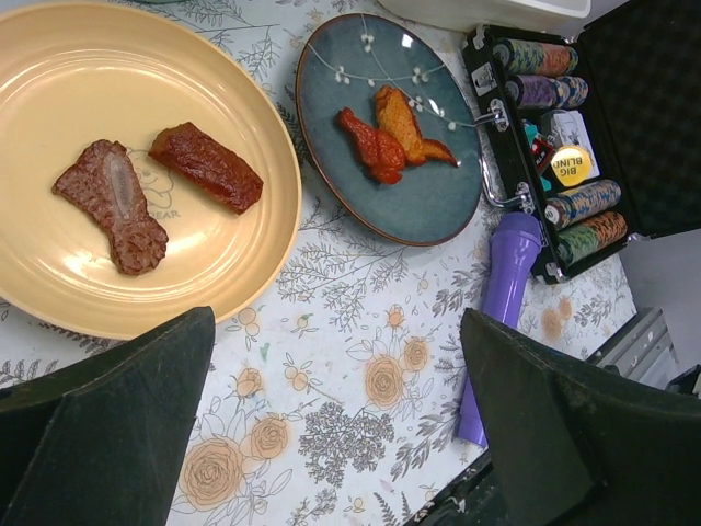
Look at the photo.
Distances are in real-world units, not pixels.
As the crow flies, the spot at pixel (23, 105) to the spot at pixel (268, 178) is 14.7cm.
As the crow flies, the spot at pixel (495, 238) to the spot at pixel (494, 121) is 13.0cm.
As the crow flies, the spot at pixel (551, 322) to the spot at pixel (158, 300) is 43.4cm.
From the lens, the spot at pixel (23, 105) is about 23.9cm away.
